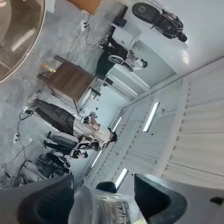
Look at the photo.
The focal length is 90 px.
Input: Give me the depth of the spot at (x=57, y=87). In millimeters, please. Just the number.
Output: 1222
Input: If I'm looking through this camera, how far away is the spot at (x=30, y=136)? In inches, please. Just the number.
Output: 67.0
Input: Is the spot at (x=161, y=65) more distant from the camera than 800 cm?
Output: no
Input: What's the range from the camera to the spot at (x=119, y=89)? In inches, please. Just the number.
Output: 221.2
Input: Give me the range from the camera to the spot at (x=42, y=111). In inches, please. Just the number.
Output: 53.3
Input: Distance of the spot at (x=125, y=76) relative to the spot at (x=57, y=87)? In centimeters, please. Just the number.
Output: 403.3
